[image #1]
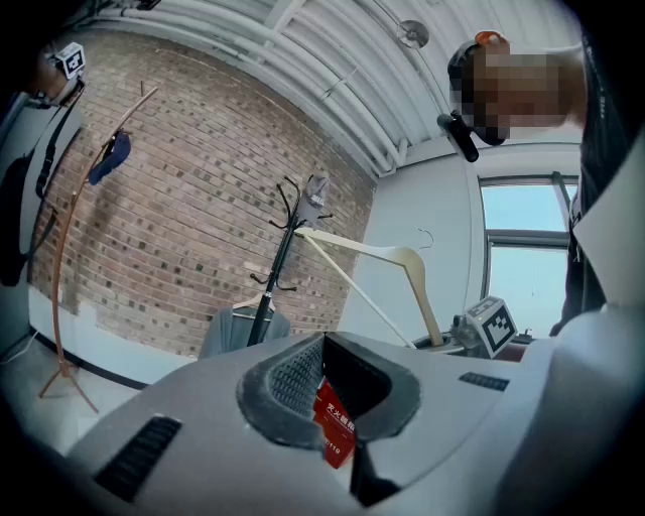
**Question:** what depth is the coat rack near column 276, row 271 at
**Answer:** 79.3 centimeters

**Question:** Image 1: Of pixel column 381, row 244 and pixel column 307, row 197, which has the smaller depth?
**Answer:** pixel column 307, row 197

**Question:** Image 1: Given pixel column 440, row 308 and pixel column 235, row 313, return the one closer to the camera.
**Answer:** pixel column 235, row 313

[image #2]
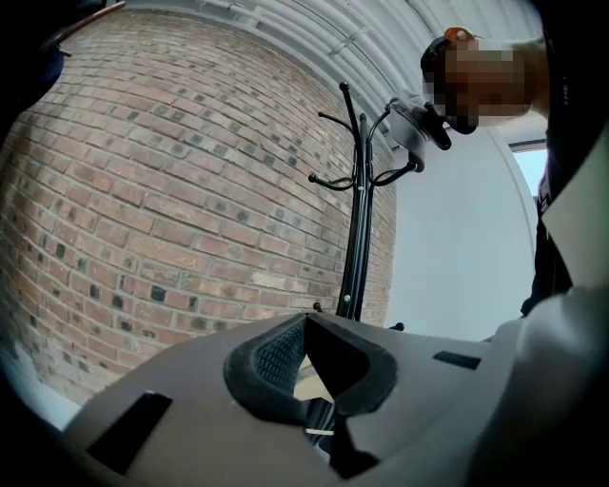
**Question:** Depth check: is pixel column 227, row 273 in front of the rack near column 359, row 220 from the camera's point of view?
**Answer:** no

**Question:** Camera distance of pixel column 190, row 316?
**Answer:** 32.0 centimeters

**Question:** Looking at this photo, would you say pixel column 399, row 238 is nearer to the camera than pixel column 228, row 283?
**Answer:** no

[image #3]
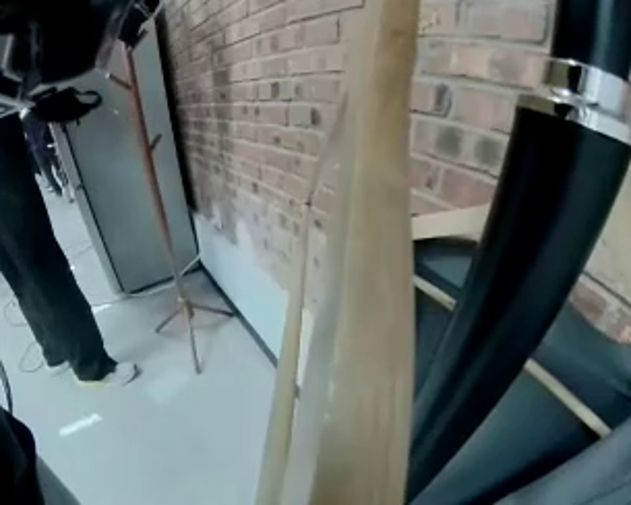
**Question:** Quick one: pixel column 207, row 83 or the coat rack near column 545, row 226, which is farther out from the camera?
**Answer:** pixel column 207, row 83

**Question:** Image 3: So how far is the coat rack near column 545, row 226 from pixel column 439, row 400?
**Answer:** 12.7 centimeters

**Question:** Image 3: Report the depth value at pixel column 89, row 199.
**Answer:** 135.4 centimeters

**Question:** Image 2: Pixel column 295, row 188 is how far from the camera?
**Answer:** 54.9 centimeters

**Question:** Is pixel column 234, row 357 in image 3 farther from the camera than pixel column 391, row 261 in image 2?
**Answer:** yes

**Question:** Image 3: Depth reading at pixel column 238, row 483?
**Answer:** 78.3 centimeters

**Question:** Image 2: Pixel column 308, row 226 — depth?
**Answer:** 58.0 centimeters

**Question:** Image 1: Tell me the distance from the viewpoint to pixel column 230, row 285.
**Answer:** 89.9 centimeters

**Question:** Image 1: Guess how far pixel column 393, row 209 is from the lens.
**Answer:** 155.3 centimeters

